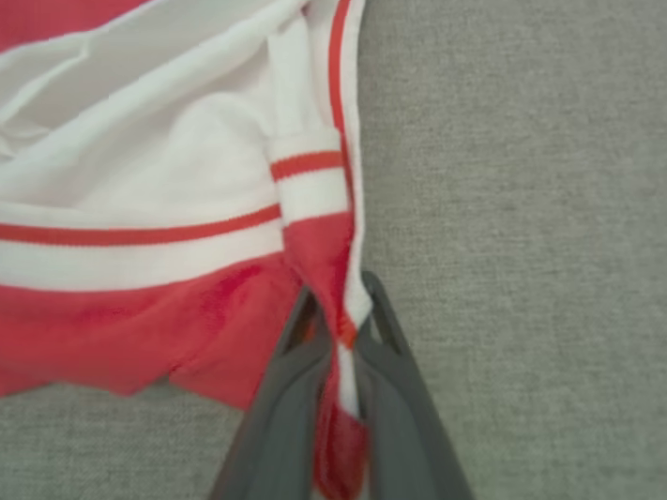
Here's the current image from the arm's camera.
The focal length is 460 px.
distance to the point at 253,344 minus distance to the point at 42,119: -2.2 cm
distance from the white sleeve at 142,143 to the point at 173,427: 7.3 cm
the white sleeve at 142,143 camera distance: 12.1 cm
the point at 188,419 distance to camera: 11.1 cm
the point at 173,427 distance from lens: 11.1 cm
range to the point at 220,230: 11.3 cm
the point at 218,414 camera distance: 11.1 cm
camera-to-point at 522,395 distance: 10.8 cm
